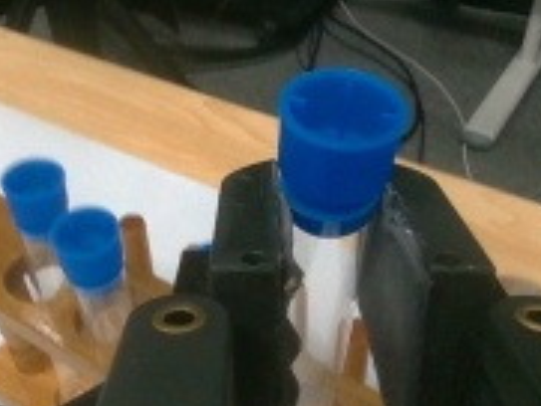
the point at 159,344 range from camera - 6 centimeters
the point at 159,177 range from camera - 36 centimeters
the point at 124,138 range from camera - 42 centimeters
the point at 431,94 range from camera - 154 centimeters
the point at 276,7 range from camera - 162 centimeters
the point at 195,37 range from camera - 168 centimeters
